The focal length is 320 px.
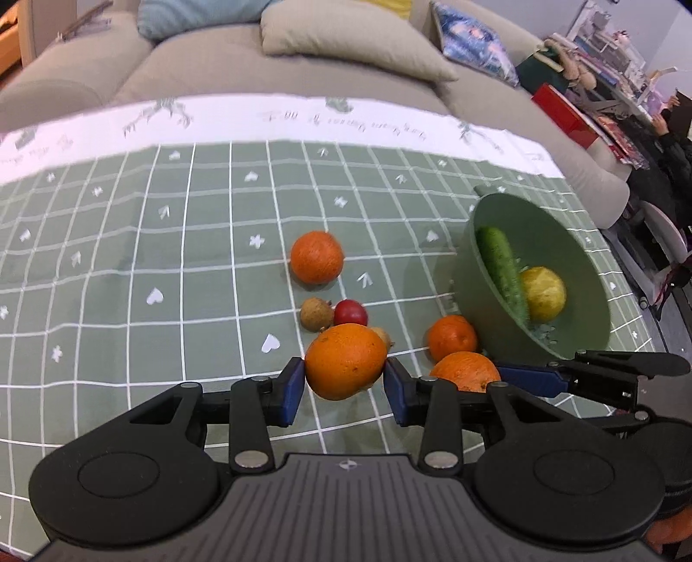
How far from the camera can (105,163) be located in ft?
0.990

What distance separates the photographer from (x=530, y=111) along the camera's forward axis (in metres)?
0.802

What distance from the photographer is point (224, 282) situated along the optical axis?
0.265 meters

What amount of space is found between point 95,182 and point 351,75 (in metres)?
0.518

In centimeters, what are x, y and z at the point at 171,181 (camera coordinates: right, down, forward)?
(-19.9, -12.0, 30.9)

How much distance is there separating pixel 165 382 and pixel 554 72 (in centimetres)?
148.2

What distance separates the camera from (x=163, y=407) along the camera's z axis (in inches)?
3.16

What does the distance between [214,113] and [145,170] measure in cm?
15.7

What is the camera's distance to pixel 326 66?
551 mm

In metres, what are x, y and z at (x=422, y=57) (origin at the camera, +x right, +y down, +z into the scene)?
(0.170, -0.531, 0.590)

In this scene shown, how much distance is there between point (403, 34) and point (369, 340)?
0.803 metres

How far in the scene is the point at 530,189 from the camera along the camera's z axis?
0.507 meters

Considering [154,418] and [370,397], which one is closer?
[154,418]

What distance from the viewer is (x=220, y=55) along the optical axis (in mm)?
510

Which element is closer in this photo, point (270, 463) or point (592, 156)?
point (270, 463)

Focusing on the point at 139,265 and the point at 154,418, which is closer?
the point at 154,418

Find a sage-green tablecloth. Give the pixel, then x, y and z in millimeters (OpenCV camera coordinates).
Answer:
(130, 268), at (-197, -18, 243)

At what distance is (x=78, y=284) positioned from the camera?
21.9 cm
